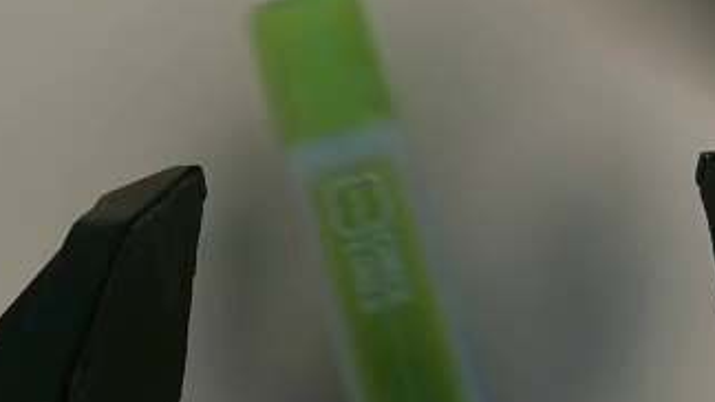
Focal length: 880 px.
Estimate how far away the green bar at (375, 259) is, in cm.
17.8
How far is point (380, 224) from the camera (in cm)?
17.9
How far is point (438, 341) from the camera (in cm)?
17.3
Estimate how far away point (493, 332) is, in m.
0.175
